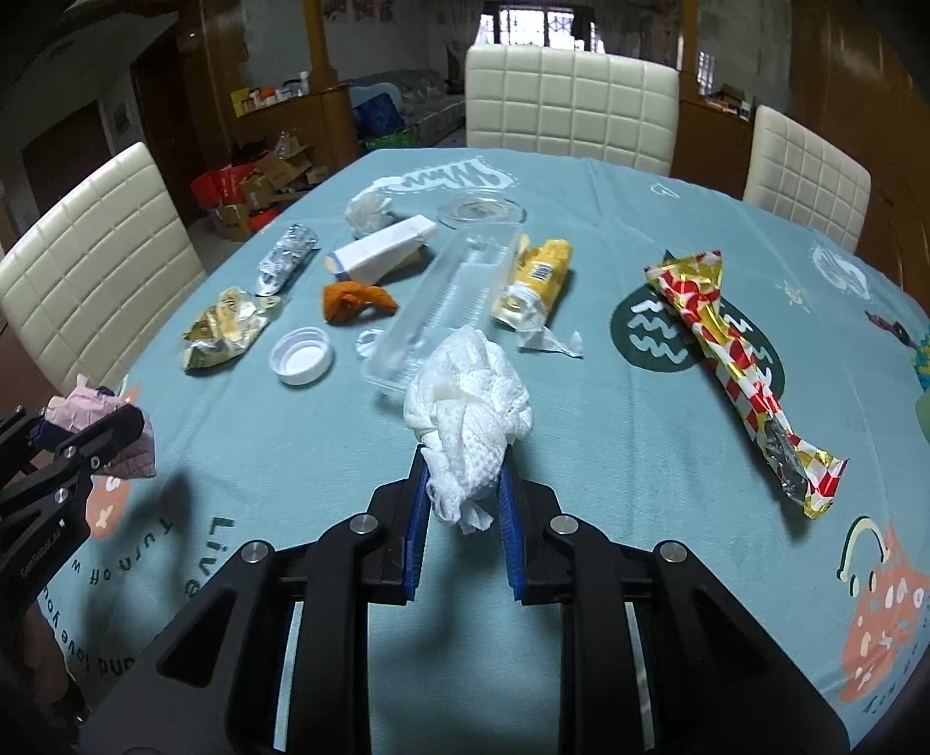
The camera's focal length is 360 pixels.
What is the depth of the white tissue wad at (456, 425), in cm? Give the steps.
Real size ≈ 3.7 cm
Edge pixels: (404, 403), (506, 446)
Size in the image = √((506 − 404)² + (446 − 403)²) = 111 px
Depth = focal length × real size ÷ size in the image = 360 × 3.7 ÷ 111 = 12.0 cm
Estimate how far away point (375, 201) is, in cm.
27.9
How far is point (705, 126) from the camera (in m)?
1.139
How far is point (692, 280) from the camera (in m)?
0.222
